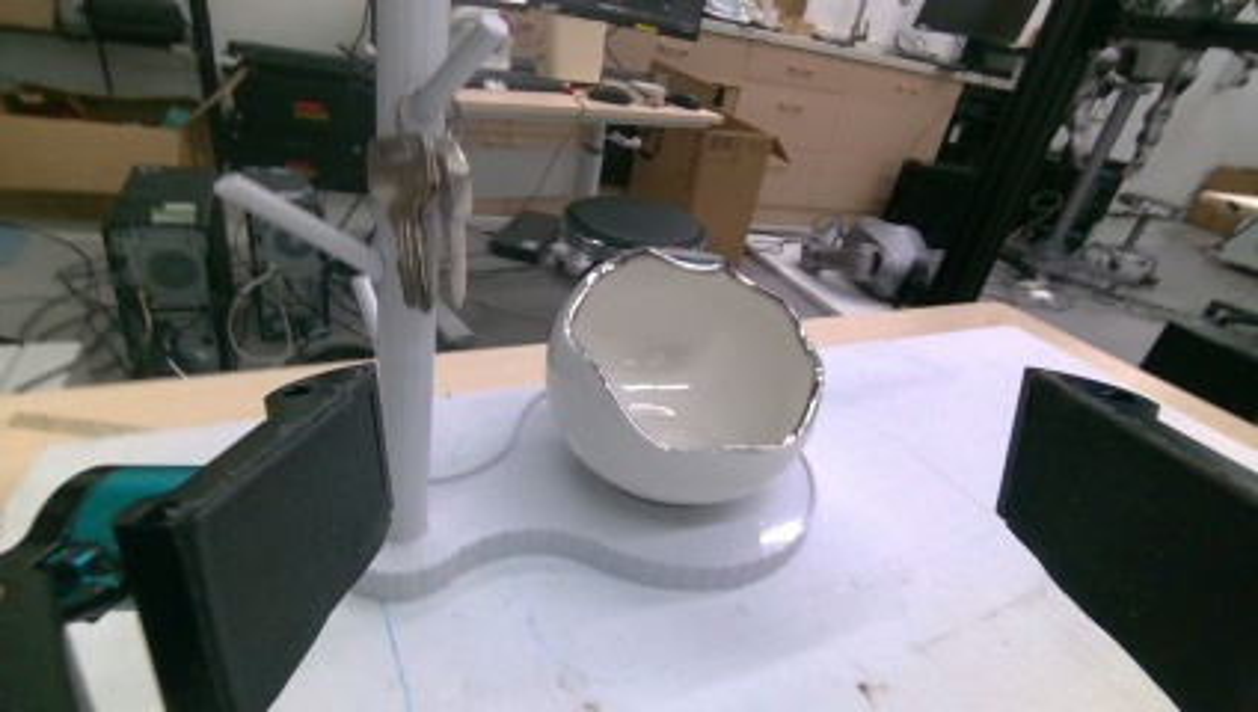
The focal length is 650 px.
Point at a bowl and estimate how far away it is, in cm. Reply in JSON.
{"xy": [683, 381], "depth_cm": 37.0}
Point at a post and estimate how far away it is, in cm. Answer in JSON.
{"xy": [407, 422], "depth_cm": 24.7}
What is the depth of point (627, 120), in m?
1.517
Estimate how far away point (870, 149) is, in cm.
316.4
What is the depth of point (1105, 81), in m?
2.923
